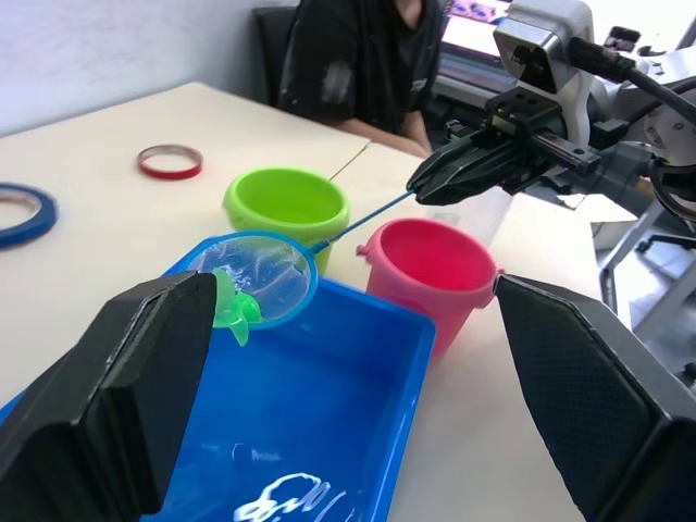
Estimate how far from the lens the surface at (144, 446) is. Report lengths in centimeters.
Close to 6.1 cm.

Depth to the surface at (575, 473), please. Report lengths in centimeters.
Estimated at 6.9 cm.

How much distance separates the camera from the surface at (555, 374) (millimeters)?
It's about 74 mm away.

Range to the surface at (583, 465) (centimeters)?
About 6.7 cm from the camera.

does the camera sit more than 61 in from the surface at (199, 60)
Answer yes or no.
No.

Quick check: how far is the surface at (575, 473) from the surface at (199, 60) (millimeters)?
Around 976 mm.

